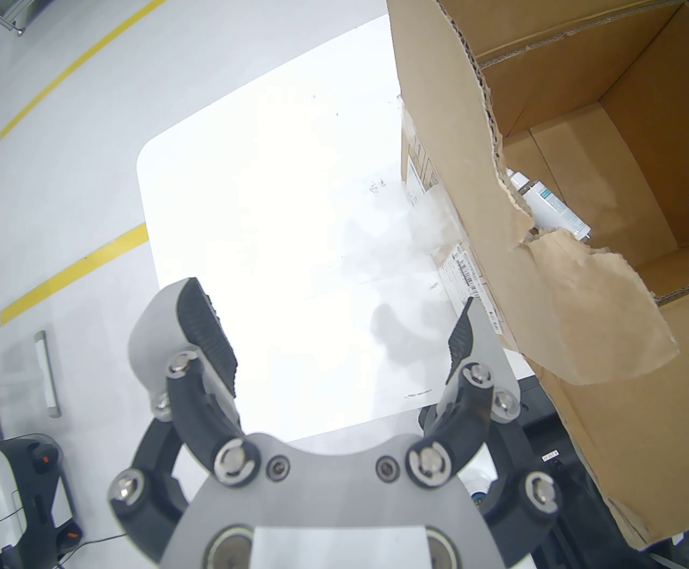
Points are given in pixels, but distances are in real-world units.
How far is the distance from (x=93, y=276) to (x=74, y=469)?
1004mm

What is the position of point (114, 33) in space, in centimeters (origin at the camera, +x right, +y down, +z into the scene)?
(-138.8, -159.2, 141.1)

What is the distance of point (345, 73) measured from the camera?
0.400 metres

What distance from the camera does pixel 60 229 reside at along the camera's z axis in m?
1.341

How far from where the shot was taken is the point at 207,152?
0.444 meters

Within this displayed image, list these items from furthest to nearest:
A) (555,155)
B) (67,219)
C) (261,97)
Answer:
(67,219)
(261,97)
(555,155)

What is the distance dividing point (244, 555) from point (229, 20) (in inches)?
75.76

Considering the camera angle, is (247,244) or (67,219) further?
(67,219)

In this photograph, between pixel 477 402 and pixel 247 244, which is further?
pixel 247 244

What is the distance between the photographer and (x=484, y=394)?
0.079m

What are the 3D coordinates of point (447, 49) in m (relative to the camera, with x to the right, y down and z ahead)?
(0.046, -0.097, 0.099)

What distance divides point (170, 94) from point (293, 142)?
137.9 cm

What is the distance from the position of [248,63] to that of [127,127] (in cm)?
74.0

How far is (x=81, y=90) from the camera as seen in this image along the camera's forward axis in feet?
4.661

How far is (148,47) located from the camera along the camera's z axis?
1328mm

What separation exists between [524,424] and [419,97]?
2.582 ft

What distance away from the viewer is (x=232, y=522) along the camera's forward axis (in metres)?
0.052

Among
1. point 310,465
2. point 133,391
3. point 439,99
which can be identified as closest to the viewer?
point 310,465

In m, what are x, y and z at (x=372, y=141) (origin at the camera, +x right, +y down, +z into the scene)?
(0.056, -0.219, 0.384)

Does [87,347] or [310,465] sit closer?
[310,465]

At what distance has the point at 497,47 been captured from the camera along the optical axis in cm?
19.8

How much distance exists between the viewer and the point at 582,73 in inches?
9.70

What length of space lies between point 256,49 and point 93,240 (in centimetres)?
126.3
